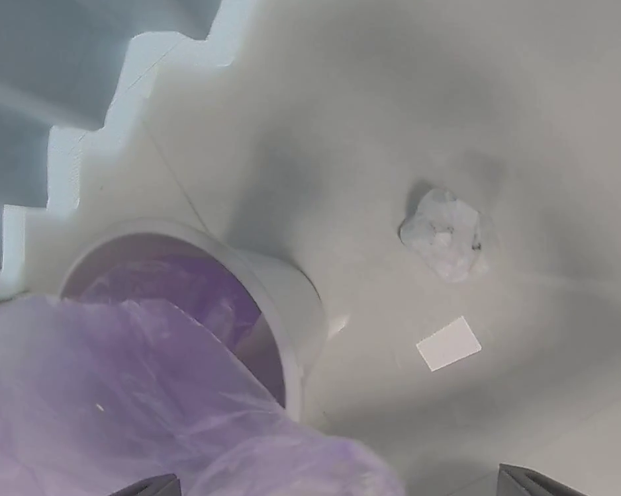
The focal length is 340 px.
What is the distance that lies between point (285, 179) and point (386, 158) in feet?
0.43

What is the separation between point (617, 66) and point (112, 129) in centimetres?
76.1

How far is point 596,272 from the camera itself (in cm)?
36.0

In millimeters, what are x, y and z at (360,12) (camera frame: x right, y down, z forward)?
(62, -330, 437)

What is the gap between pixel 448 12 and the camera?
411 millimetres

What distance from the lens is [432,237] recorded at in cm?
36.4

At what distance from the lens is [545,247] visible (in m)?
0.38

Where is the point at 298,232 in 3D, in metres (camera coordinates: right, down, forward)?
(-0.016, -0.020, 0.444)

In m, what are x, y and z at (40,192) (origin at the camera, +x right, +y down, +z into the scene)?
(-0.443, -0.108, 0.491)

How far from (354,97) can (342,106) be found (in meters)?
0.02

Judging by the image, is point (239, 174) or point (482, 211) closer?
point (482, 211)

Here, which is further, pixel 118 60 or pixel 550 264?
pixel 118 60

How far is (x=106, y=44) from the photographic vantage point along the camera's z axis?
424 mm

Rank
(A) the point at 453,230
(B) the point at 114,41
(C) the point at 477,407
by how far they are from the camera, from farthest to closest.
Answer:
1. (B) the point at 114,41
2. (C) the point at 477,407
3. (A) the point at 453,230

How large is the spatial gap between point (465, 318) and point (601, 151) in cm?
29.7

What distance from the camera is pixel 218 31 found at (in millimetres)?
484

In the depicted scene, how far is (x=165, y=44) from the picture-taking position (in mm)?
503

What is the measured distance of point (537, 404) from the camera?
1.203 ft

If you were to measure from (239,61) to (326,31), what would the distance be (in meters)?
0.13

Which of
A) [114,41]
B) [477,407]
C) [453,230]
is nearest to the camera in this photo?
[453,230]

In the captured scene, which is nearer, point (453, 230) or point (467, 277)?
point (453, 230)

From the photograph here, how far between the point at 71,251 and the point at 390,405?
0.57m

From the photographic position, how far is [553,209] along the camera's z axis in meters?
0.38
